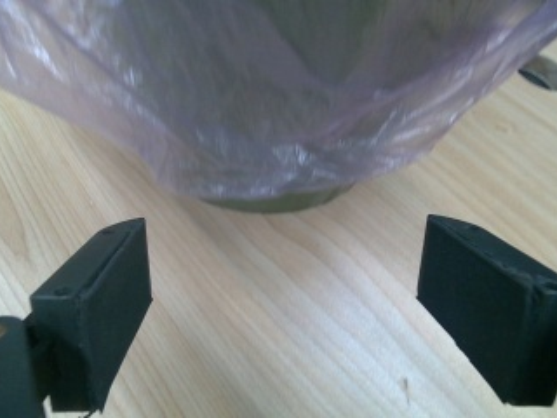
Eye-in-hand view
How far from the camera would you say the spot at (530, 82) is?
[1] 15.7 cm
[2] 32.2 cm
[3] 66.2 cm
[2] 32.2 cm
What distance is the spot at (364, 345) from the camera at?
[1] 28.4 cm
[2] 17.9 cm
[2] 17.9 cm
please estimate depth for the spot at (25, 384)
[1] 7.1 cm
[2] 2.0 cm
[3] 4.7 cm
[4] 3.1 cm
[3] 4.7 cm
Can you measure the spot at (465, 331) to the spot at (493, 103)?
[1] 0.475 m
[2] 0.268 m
[2] 0.268 m
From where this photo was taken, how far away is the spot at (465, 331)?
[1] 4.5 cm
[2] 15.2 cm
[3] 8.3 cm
[3] 8.3 cm
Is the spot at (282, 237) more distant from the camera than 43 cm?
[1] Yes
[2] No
[2] No
